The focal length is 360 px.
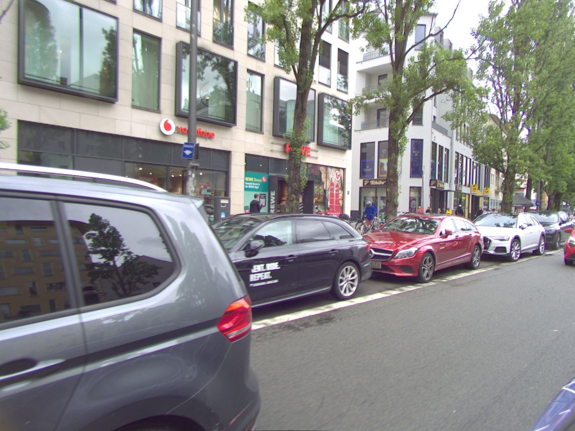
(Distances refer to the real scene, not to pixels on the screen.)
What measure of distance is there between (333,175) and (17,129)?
17049mm

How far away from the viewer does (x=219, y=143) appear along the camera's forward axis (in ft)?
57.6

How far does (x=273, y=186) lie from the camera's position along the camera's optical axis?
1996 cm

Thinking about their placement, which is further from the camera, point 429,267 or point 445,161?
point 445,161

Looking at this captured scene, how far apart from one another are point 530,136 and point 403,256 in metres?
29.4

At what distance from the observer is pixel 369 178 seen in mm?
35387

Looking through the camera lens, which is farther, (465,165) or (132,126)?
(465,165)

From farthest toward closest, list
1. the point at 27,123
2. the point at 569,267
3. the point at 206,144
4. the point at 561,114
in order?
the point at 561,114 > the point at 206,144 > the point at 27,123 > the point at 569,267

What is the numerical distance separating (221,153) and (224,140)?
652 millimetres

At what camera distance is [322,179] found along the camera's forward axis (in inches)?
912

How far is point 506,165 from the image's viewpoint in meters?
28.0

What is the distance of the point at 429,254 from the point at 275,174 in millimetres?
13516

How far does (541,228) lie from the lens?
41.9ft

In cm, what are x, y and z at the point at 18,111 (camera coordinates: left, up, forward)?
(913, 338, 1207)

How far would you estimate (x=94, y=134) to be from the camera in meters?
13.9

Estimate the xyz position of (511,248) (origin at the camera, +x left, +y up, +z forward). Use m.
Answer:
(-6.83, -0.95, 10.88)

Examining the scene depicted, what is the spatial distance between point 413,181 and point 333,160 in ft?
42.2

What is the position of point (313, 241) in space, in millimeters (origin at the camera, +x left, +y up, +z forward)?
(-401, -378, 5435)

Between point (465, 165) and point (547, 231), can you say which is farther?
point (465, 165)

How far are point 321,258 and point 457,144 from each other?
39.4 m

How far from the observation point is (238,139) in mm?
18342

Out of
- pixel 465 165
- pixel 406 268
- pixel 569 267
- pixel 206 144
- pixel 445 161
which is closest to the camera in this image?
pixel 406 268

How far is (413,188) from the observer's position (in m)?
34.0
